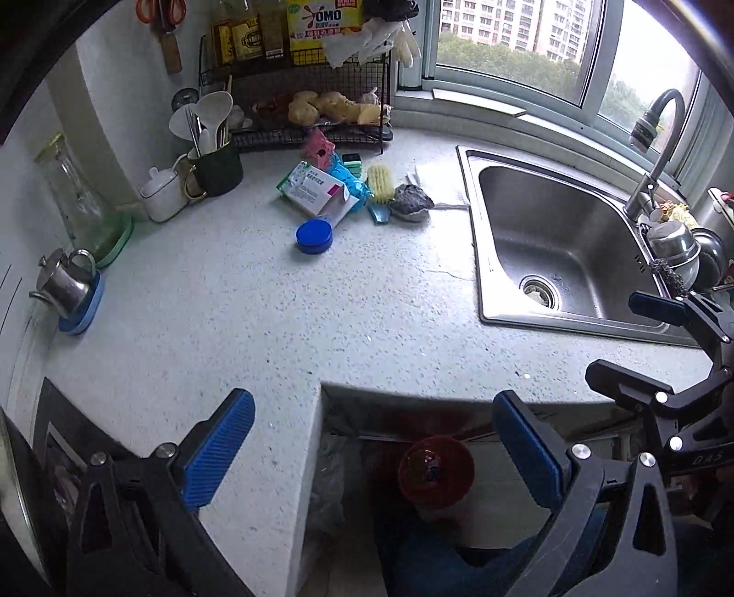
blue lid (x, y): x=314, y=236
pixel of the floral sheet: can't see any floral sheet
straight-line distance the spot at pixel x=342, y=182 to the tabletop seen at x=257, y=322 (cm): 21
